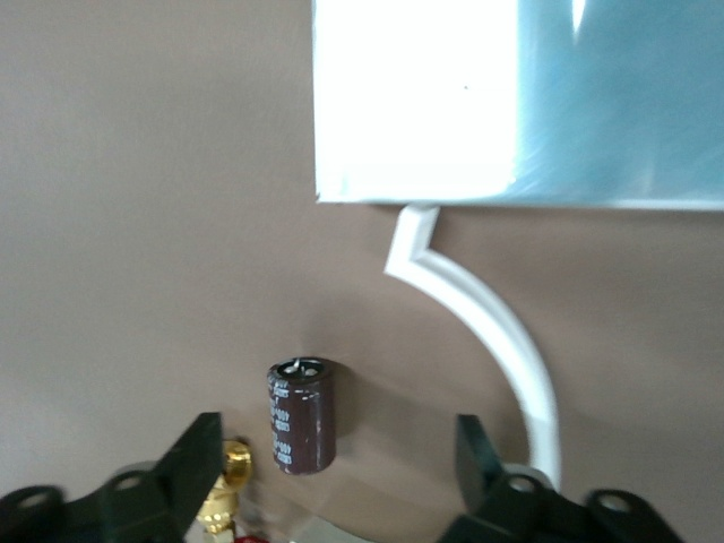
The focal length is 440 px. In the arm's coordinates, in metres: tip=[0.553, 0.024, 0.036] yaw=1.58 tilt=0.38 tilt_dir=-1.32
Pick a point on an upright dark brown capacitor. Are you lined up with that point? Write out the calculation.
Upright dark brown capacitor: pixel (302, 415)
Going straight down, the gripper lands at: (375, 396)
Error right in the picture ≈ -0.021 m
Error up in the picture ≈ 0.001 m
Picture right, in the arm's axes = (cos(yaw), sin(yaw)) = (cos(1.58), sin(1.58)) = (-0.009, 1.000)
Picture up, in the arm's axes = (-sin(yaw), cos(yaw)) = (-1.000, -0.009)
Move = error right × picture right + error up × picture up = -0.021 × (-0.009, 1.000) + 0.001 × (-1.000, -0.009) = (-0.001, -0.021) m
Target = tip + move = (0.553, 0.024) + (-0.001, -0.021) = (0.552, 0.003) m
Length of the move = √((-0.001)² + (-0.021)²) = 0.021 m
Lined up (within 0.02 m)? 0.021 ≥ 0.02, so no
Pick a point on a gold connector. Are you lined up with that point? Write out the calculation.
Gold connector: pixel (227, 498)
Going straight down, the gripper lands at: (375, 396)
Error right in the picture ≈ -0.077 m
Error up in the picture ≈ -0.063 m
Picture right, in the arm's axes = (cos(yaw), sin(yaw)) = (cos(1.58), sin(1.58)) = (-0.009, 1.000)
Picture up, in the arm's axes = (-sin(yaw), cos(yaw)) = (-1.000, -0.009)
Move = error right × picture right + error up × picture up = -0.077 × (-0.009, 1.000) + (-0.063) × (-1.000, -0.009) = (0.064, -0.076) m
Target = tip + move = (0.553, 0.024) + (0.064, -0.076) = (0.617, -0.052) m
Length of the move = √(0.064² + (-0.076)²) = 0.099 m
Lined up (within 0.02 m)? 0.099 ≥ 0.02, so no
